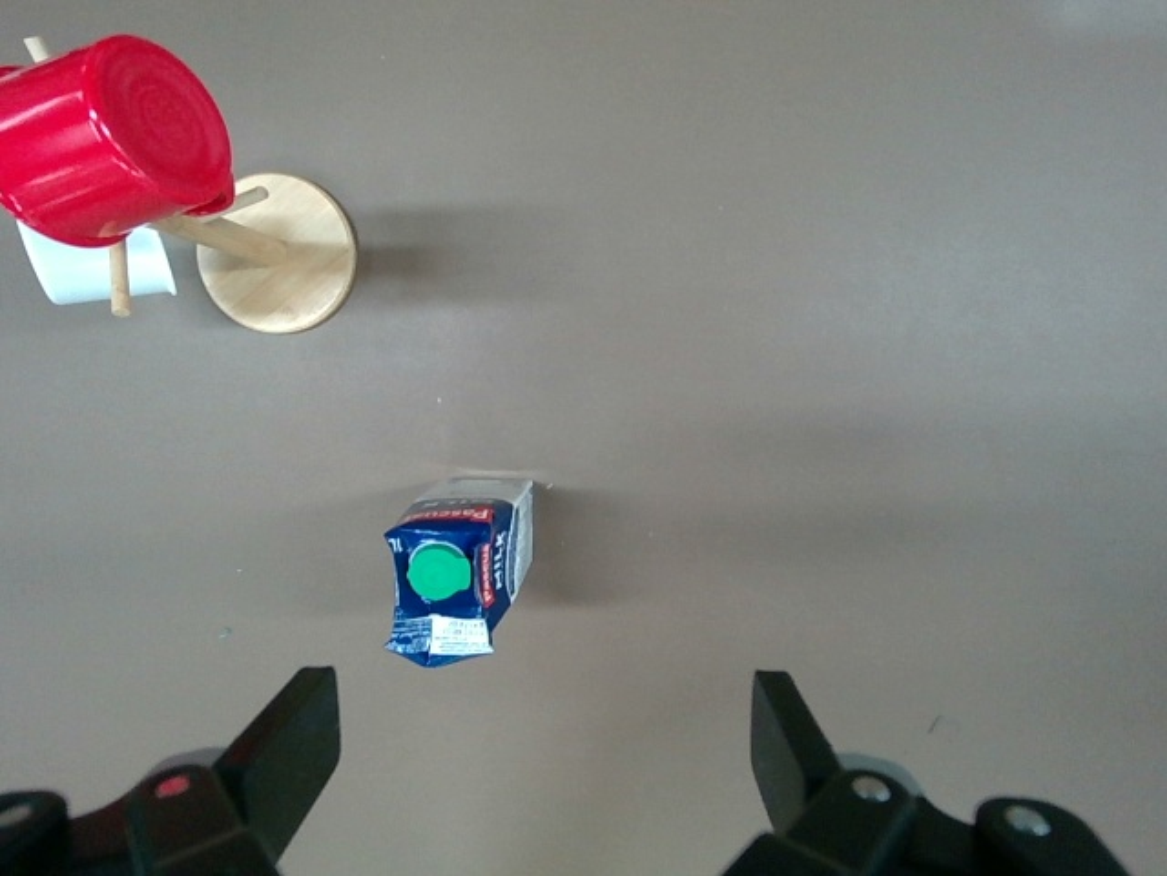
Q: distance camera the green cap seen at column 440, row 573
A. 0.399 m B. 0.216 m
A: A
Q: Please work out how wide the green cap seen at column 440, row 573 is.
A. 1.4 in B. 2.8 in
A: A
